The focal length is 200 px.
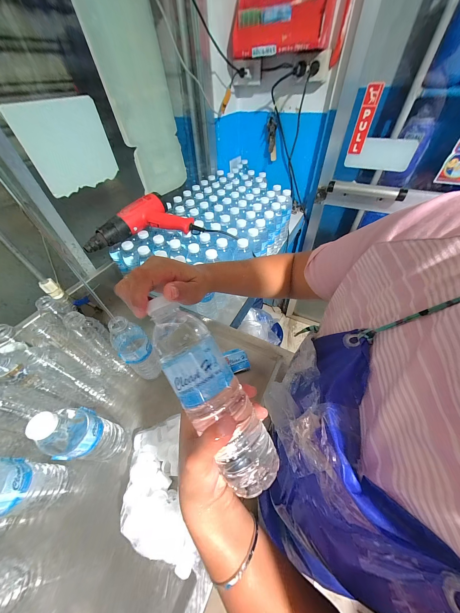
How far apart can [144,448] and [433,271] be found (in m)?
0.492

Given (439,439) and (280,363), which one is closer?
(439,439)

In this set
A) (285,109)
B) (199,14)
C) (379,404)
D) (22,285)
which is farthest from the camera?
(285,109)

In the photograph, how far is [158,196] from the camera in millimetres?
640

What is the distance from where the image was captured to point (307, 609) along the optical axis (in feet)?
0.628

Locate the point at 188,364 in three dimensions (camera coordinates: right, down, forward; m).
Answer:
(-0.038, 0.054, 0.188)

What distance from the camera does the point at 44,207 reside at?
0.492m

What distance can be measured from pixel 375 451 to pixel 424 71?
2.051 m

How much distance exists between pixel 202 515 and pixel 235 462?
53 millimetres

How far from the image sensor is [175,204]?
31.14 inches

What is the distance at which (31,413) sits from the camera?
369 mm

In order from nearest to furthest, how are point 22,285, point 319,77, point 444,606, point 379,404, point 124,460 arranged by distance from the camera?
1. point 444,606
2. point 379,404
3. point 124,460
4. point 22,285
5. point 319,77

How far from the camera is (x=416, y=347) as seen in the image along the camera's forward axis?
6.43 inches

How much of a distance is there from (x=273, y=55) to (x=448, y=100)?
4.412 feet

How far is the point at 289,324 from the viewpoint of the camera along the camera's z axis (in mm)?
1617

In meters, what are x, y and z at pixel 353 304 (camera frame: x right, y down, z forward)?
(0.147, -0.003, 0.244)

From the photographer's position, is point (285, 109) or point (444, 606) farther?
point (285, 109)

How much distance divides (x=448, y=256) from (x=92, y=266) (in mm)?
759

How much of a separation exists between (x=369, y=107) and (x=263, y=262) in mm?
862

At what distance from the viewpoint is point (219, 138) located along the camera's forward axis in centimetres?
91.4

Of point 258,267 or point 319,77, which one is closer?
point 258,267

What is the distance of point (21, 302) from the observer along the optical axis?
0.544m

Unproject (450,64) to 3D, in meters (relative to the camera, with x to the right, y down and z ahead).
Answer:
(1.236, -1.353, 1.147)
